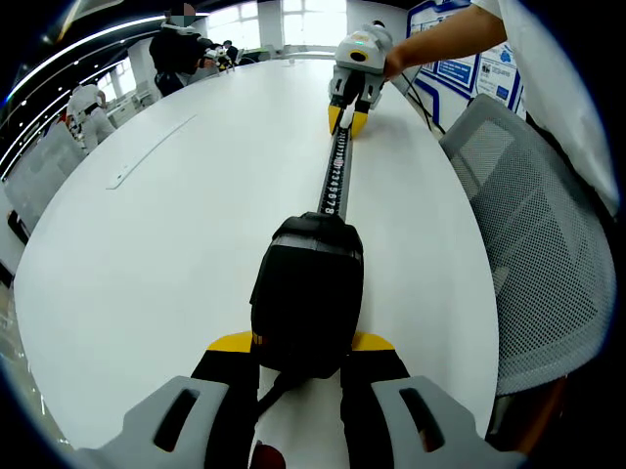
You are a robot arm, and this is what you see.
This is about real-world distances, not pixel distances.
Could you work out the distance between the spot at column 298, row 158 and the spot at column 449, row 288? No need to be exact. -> Roughly 24 centimetres
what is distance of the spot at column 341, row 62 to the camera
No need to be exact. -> Roughly 23 centimetres
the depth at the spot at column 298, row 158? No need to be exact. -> Roughly 27 centimetres
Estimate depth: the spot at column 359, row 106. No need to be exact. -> Roughly 28 centimetres
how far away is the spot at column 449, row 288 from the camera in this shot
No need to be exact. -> Roughly 16 centimetres
